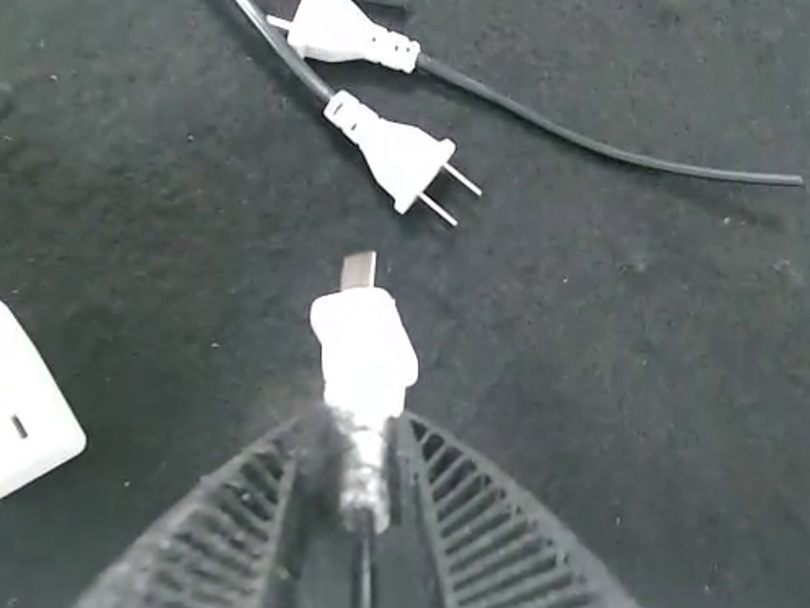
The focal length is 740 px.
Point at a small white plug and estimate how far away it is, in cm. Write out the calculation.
Location: (330, 30)
Opposite edges: (314, 57), (352, 1)
Span in the image = √((352 - 314)² + (57 - 1)²) = 68 px
Actual span ≈ 2.1 cm
Distance from the camera = focal length × actual span / span in the image = 740 × 2.1 / 68 = 22.9 cm
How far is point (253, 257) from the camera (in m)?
0.215
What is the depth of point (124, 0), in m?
0.225
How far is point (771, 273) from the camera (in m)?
0.237
